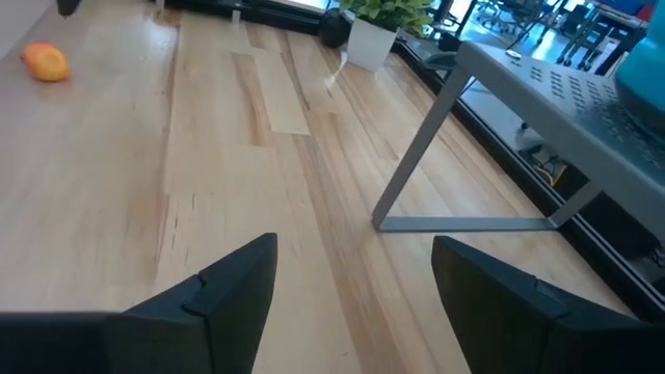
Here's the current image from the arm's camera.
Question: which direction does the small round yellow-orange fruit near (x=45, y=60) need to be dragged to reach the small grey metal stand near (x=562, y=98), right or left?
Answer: right

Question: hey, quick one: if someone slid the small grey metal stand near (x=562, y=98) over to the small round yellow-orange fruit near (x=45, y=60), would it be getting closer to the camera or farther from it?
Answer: farther

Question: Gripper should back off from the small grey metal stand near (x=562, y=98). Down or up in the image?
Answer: down

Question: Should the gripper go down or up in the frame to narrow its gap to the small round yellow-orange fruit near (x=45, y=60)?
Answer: up

